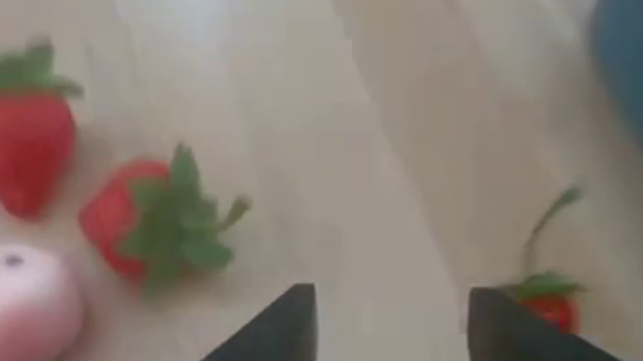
What's the distance from my viewpoint to the stem at 537,239? Use cm. Return JSON.
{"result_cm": 18.5}
What's the distance from my viewpoint to pixel 132,269? Use cm. Return JSON.
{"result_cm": 15.3}
What's the distance from my viewpoint to pixel 8,87? Use cm. Return JSON.
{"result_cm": 16.4}
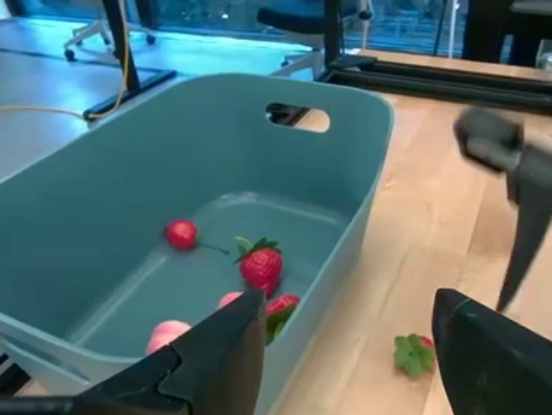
What's the distance from my viewpoint to pixel 302,235? Use cm. Return JSON.
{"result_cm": 40.4}
What's the distance from my viewpoint to pixel 128,73? Use cm. Return JSON.
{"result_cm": 306.3}
What's the distance from my viewpoint to the tub at 136,242? Use cm. Return JSON.
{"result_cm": 37.2}
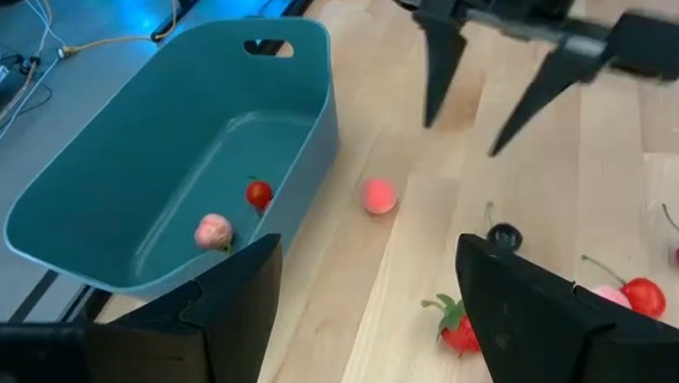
What's the distance from my viewpoint to the single pink ball at 380,198? Use cm. Return JSON.
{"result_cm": 34.2}
What's the distance from my viewpoint to pixel 26,16? Use cm. Return JSON.
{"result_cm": 362.1}
What's the distance from my viewpoint to pixel 130,134? Use cm. Return JSON.
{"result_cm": 36.8}
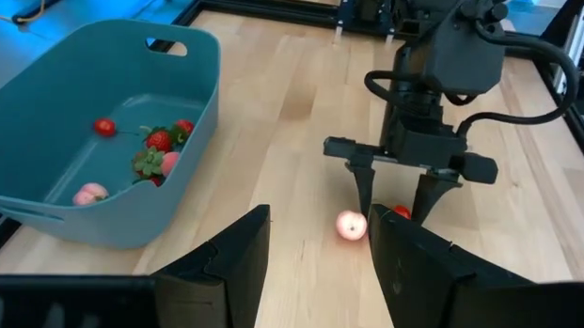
What's the distance from my viewpoint to pixel 141,214? Use cm. Return JSON.
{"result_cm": 28.6}
What's the distance from my viewpoint to the red cherry at 105,128? Use cm. Return JSON.
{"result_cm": 41.2}
What's the distance from my viewpoint to pixel 256,49? Use cm. Return JSON.
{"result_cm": 59.0}
